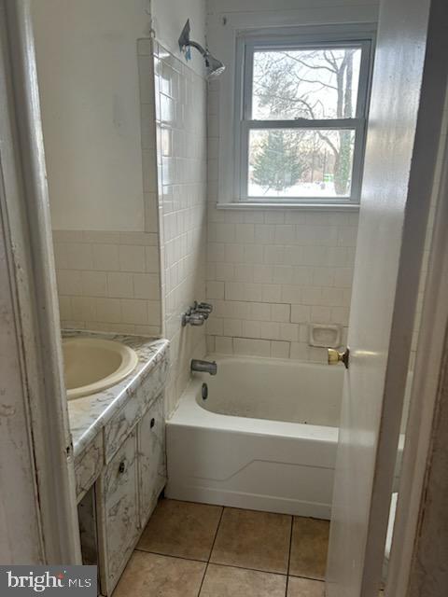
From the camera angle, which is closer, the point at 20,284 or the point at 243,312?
the point at 20,284

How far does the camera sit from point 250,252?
251 cm

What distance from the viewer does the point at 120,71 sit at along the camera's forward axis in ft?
5.29

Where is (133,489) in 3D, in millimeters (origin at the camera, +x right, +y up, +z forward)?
(-337, -714, 1656)

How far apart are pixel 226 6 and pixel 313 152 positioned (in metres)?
0.85

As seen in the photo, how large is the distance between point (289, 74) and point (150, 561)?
2.38m

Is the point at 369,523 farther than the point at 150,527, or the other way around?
the point at 150,527

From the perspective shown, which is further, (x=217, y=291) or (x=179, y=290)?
(x=217, y=291)

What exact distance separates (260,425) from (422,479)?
141cm

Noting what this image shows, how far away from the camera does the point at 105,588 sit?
1.50m

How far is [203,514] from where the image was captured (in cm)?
198

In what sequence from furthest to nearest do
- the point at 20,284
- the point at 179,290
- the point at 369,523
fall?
the point at 179,290
the point at 369,523
the point at 20,284

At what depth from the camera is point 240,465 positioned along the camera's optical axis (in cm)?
198

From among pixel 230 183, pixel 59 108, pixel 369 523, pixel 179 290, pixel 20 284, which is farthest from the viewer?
pixel 230 183

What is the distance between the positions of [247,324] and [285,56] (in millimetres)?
1472

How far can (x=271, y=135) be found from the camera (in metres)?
2.43

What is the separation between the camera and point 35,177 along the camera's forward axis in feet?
2.13

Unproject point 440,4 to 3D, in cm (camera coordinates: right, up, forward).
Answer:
(28, 38, 56)

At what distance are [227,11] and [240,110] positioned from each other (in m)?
0.47

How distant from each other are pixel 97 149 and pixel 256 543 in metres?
1.71

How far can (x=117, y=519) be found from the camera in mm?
1518

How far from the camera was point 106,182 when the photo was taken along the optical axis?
5.72 feet

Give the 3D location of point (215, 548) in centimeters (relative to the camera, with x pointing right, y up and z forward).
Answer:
(-4, -101, 179)
